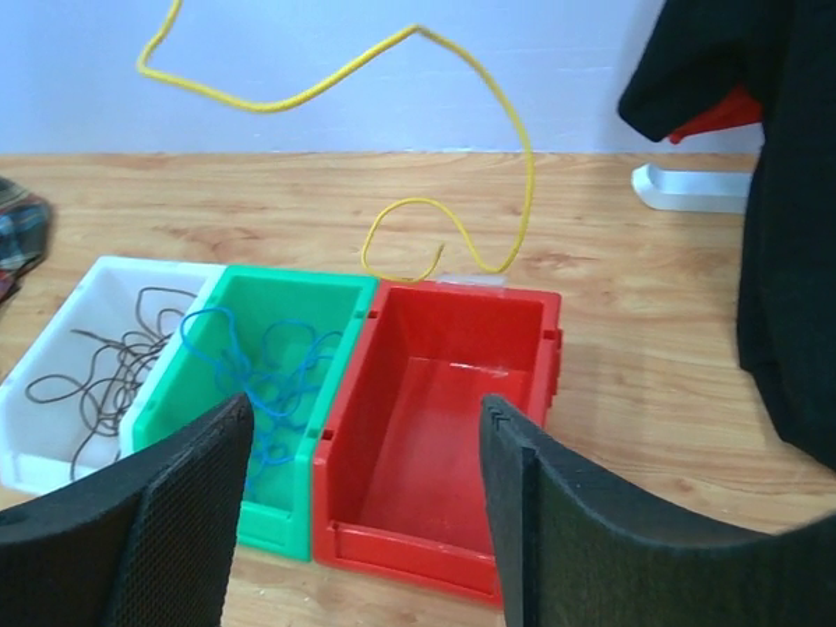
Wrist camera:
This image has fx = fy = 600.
To be level with the white plastic bin @ 41,429, the gripper must still advance 144 millimetres.
To be level with the green plastic bin @ 267,296, the gripper must still advance 224 millimetres.
The off-center distance of the green plastic bin @ 267,296 from the gripper centerline is 86 millimetres left.
Laterally, the white plastic bin @ 41,429 lies away from the gripper tips by 249 millimetres left.
